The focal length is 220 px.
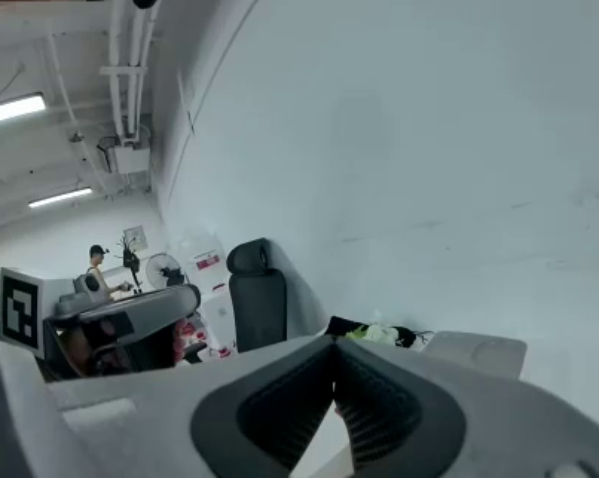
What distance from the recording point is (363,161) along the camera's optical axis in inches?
21.88

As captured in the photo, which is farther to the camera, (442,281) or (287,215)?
(287,215)

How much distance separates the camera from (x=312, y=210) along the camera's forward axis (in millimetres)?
772

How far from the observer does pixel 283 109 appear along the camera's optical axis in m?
0.744

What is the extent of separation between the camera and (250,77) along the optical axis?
851mm

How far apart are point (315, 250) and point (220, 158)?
0.873 meters

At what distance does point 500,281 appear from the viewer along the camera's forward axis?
0.358m

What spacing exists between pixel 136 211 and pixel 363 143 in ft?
19.433

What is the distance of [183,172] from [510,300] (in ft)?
8.193

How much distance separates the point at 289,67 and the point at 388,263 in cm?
72.6

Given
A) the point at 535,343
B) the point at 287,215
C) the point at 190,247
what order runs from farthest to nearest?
the point at 190,247 > the point at 287,215 > the point at 535,343

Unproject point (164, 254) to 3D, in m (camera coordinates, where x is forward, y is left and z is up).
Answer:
(4.863, 3.070, -0.367)

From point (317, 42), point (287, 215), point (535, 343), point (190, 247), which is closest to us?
point (535, 343)

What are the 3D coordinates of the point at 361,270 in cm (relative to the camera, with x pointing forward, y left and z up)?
(66.9, -19.0, -10.0)

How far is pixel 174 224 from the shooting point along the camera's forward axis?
338.8cm

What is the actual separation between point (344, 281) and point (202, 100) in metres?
1.443

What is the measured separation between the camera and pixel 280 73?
2.306 feet

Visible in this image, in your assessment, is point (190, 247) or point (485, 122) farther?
point (190, 247)

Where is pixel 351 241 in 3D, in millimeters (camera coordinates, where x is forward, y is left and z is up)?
(669, -157, -7)

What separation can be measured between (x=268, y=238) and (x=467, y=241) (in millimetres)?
847

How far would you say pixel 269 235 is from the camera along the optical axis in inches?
41.62

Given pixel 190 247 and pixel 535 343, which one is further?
pixel 190 247

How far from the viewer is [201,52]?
3.886ft
